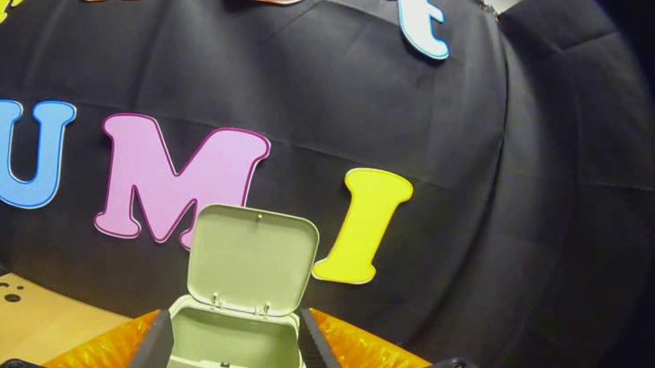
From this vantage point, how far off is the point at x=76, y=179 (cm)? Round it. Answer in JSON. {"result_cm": 45}
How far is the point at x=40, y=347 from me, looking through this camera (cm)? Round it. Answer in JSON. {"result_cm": 29}
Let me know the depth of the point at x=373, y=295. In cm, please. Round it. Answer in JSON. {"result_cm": 68}
